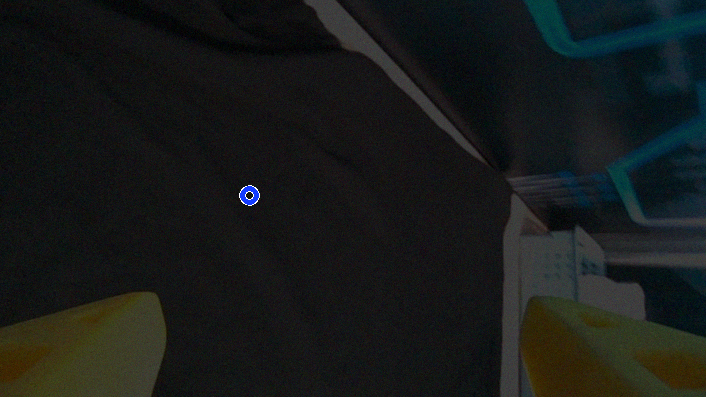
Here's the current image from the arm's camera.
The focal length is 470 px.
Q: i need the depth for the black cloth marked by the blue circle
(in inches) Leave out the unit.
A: 12.2
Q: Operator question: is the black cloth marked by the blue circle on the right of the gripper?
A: no
